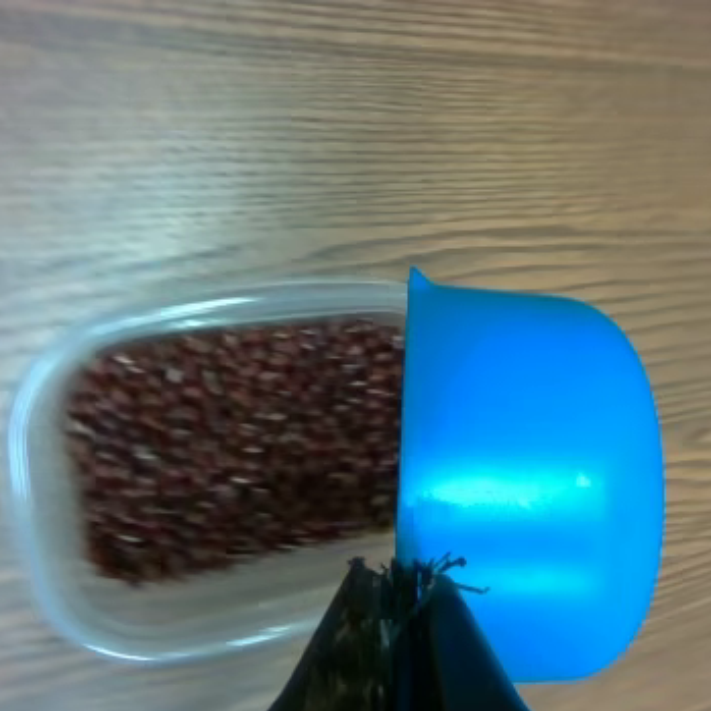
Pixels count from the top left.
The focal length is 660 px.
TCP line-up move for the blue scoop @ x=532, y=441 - 1.9 centimeters right, then 1.5 centimeters up.
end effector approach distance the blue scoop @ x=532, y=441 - 2.1 centimeters.
